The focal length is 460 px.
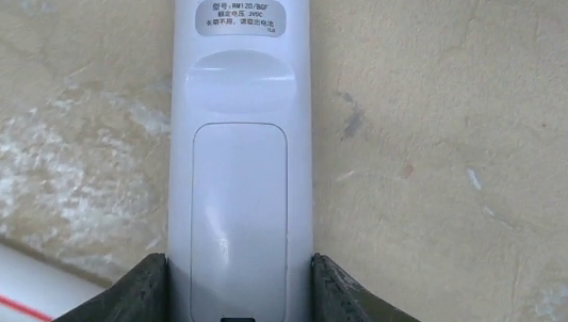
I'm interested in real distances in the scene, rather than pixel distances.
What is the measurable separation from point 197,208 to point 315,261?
0.124 feet

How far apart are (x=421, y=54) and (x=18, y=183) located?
16.6 centimetres

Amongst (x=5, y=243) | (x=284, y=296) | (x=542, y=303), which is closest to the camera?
(x=284, y=296)

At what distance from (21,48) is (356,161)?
0.138m

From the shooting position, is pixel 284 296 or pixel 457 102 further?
pixel 457 102

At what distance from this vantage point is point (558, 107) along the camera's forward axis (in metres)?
0.198

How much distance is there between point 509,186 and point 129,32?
16.3 cm

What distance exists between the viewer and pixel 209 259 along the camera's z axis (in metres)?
0.129

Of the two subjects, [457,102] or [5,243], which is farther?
[457,102]

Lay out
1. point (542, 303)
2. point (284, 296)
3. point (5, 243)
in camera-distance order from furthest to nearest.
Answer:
point (542, 303)
point (5, 243)
point (284, 296)

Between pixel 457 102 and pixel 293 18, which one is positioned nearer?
pixel 293 18

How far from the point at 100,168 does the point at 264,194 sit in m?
0.076

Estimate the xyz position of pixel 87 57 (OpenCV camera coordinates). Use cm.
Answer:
(-7.7, -4.0, 17.7)

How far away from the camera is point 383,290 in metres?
0.181

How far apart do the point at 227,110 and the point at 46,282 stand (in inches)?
3.30

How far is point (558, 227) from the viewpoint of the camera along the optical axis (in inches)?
7.59

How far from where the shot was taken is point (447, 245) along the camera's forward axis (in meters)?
0.186

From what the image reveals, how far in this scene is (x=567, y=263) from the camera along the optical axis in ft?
0.628

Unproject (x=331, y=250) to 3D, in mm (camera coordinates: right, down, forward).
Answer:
(18, 35, 180)

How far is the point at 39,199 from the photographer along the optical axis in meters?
0.169

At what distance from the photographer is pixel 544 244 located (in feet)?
0.627

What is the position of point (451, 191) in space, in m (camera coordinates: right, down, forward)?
(0.066, 0.012, 0.189)

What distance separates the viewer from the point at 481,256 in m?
0.188
